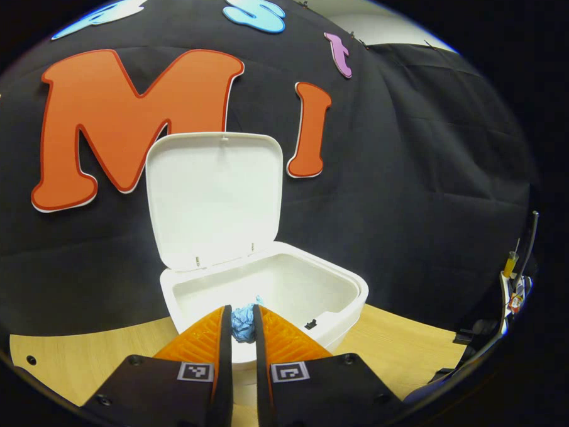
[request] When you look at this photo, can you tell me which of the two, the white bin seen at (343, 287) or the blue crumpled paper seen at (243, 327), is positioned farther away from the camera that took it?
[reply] white bin
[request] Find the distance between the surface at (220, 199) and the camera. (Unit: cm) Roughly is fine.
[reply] 26
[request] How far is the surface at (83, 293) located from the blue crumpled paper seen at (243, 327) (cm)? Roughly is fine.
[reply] 37
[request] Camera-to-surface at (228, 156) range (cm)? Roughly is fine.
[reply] 25
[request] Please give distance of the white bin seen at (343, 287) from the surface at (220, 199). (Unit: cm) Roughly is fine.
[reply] 21
